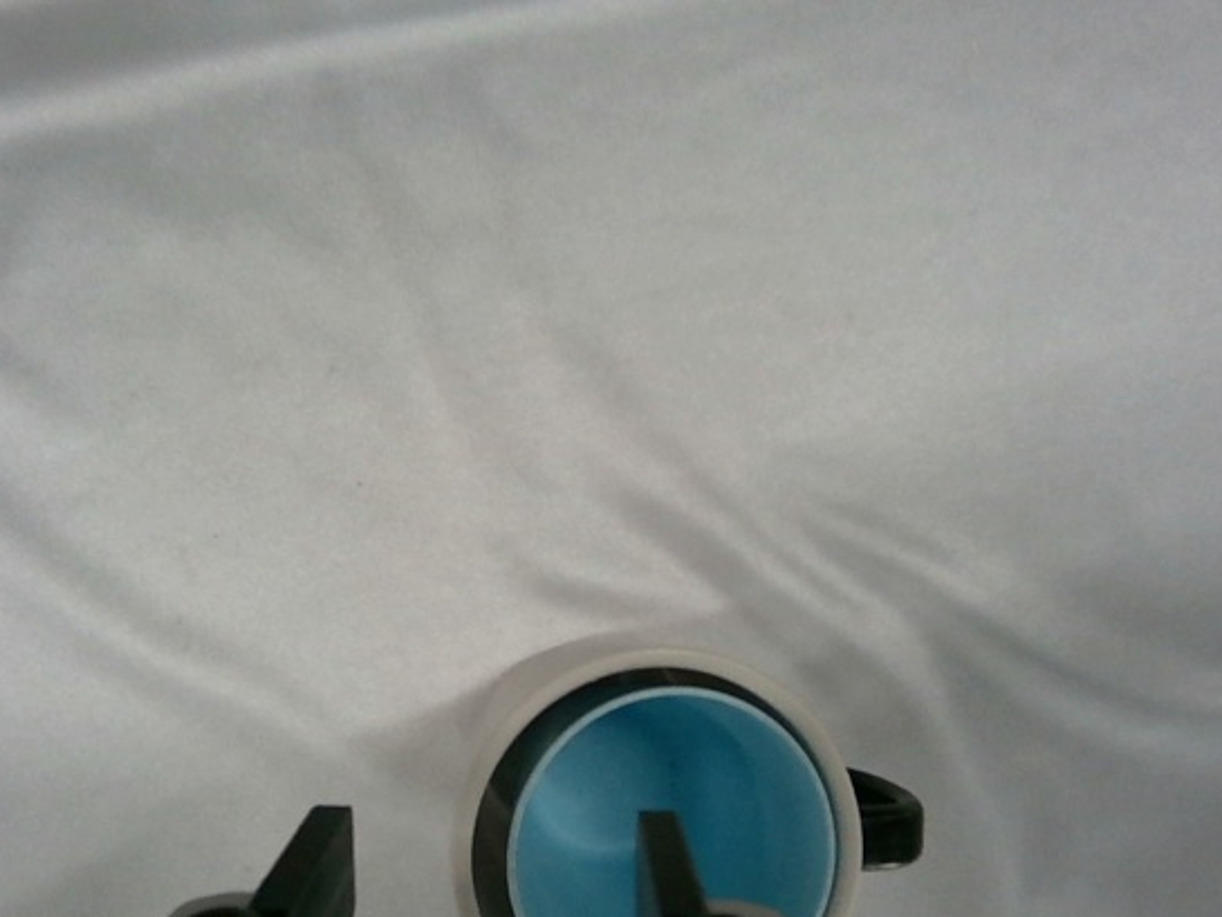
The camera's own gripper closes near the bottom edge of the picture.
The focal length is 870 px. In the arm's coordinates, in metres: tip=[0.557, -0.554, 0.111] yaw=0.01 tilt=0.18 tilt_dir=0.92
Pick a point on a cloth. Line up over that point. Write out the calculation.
Cloth: pixel (303, 364)
Going straight down, the gripper lands at: (487, 837)
Error right in the picture ≈ -0.053 m
Error up in the picture ≈ 0.127 m
Picture right, in the arm's axes = (cos(yaw), sin(yaw)) = (cos(0.01), sin(0.01)) = (1.000, 0.010)
Picture up, in the arm's axes = (-sin(yaw), cos(yaw)) = (-0.010, 1.000)
Move = error right × picture right + error up × picture up = -0.053 × (1.000, 0.010) + 0.127 × (-0.010, 1.000) = (-0.054, 0.126) m
New position = tip + move = (0.557, -0.554) + (-0.054, 0.126) = (0.503, -0.428) m
Distance to move = √((-0.054)² + 0.126²) = 0.137 m
Lined up before the move (within 0.02 m)? 0.137 ≥ 0.02, so no
